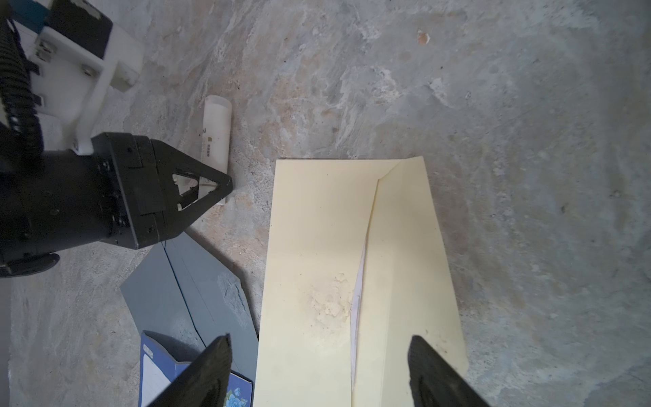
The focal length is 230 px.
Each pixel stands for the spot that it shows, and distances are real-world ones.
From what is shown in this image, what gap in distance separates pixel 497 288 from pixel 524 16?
164mm

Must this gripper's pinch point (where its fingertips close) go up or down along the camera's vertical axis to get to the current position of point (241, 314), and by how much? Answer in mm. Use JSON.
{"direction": "down", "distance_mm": 35}

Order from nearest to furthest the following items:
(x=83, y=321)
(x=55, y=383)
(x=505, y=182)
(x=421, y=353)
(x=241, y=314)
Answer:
(x=421, y=353) < (x=505, y=182) < (x=241, y=314) < (x=83, y=321) < (x=55, y=383)

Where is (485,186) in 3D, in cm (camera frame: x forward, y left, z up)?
(15.1, -11.4, 2.1)

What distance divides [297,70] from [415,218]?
164 millimetres

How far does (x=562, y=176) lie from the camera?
0.136 m

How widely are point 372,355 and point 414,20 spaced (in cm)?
24.0

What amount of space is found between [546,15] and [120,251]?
0.469 metres

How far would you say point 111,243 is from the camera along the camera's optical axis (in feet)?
0.518

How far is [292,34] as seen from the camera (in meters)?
0.216

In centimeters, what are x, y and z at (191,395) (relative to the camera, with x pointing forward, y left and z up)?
(6.6, 3.5, -4.7)

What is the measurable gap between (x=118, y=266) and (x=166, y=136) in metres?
0.180

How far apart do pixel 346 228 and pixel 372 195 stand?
3.3 cm

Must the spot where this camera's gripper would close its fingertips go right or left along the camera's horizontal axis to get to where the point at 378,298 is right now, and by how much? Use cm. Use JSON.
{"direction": "right", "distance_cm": 5.1}

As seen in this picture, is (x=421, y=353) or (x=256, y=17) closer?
(x=421, y=353)

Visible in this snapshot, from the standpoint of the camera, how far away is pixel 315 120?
203 millimetres

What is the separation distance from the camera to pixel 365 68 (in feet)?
0.613

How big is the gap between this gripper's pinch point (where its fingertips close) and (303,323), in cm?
10.9

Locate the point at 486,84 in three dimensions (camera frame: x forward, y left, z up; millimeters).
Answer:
(153, -116, 85)

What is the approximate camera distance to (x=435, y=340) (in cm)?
13.8

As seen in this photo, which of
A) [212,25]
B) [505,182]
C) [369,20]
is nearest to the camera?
[505,182]

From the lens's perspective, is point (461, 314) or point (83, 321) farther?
point (83, 321)

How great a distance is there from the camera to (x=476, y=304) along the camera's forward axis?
0.150 m

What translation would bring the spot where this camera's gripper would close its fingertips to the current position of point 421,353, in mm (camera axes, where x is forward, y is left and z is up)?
(-13, -40, 6)

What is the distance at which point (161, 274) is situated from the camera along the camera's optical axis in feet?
0.893

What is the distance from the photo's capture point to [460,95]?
159mm
